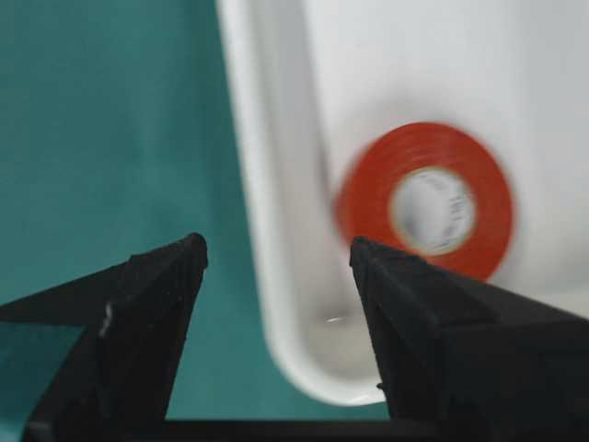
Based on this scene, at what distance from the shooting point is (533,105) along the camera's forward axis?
27.7 cm

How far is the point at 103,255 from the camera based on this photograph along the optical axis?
0.241m

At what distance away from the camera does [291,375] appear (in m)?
0.209

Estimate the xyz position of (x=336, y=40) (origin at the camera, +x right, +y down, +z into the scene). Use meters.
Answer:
(0.020, -0.082, 0.261)

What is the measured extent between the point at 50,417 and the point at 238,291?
17.3 centimetres

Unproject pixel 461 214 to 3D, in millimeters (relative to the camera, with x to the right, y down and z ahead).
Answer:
(73, -7, 257)

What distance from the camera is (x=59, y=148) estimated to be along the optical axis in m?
0.240

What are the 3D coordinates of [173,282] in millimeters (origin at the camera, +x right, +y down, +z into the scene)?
(-24, 11, 125)

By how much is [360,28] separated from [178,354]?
7.23 inches

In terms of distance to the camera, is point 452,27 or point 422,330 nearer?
point 422,330

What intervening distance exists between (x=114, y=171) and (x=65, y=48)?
54 mm

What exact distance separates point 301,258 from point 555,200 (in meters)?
0.124

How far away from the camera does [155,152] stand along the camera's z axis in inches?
9.71

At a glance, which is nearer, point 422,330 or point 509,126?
point 422,330

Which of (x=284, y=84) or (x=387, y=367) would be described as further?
(x=284, y=84)

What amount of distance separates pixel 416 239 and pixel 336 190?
4.2 centimetres

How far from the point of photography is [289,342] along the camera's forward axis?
210 mm

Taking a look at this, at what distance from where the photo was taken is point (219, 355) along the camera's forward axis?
0.812ft

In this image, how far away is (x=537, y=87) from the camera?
278 mm

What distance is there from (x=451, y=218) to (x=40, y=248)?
0.564ft

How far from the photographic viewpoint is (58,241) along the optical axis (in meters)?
0.238

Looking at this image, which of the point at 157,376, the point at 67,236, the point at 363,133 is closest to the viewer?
the point at 157,376

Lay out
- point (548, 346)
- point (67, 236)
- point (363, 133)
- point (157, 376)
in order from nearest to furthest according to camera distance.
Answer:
point (548, 346) → point (157, 376) → point (67, 236) → point (363, 133)
